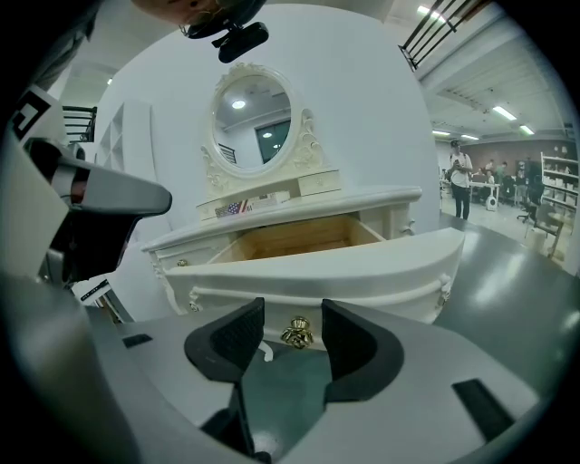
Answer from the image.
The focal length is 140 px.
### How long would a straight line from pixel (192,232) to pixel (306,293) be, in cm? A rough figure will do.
Roughly 38 centimeters.

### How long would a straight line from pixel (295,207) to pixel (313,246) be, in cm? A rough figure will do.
Roughly 17 centimeters.

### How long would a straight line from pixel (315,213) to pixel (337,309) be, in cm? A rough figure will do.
Roughly 20 centimeters.

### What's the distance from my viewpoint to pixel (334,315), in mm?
83 millimeters, roughly.

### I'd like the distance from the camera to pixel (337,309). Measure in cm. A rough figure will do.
Roughly 8 centimeters.

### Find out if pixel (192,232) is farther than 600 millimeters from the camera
nope

